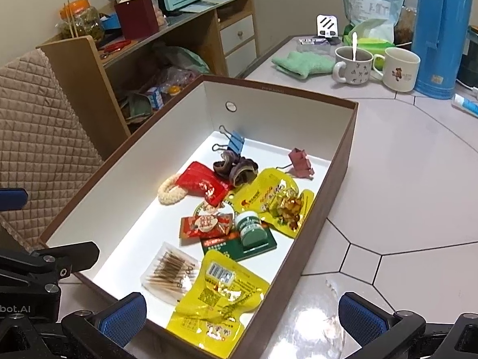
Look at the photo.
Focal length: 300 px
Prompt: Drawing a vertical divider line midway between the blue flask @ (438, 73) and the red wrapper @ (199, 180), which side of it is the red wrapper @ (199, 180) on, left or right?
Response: left

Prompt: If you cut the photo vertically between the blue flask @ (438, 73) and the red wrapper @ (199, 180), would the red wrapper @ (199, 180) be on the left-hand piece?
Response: yes

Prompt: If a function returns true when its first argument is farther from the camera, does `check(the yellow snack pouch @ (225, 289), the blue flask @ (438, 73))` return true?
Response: no

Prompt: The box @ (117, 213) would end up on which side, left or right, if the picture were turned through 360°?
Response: left

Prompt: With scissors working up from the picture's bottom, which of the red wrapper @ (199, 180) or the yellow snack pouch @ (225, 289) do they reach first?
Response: the yellow snack pouch

